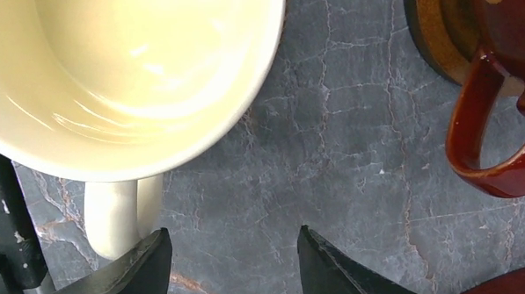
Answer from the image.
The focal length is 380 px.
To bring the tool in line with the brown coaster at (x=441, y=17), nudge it right.
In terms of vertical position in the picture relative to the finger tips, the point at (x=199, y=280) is further down.
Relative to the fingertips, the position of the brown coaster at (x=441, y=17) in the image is higher.
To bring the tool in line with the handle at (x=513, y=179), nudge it right.
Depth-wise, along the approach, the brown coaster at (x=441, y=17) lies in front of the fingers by 3.1 in.
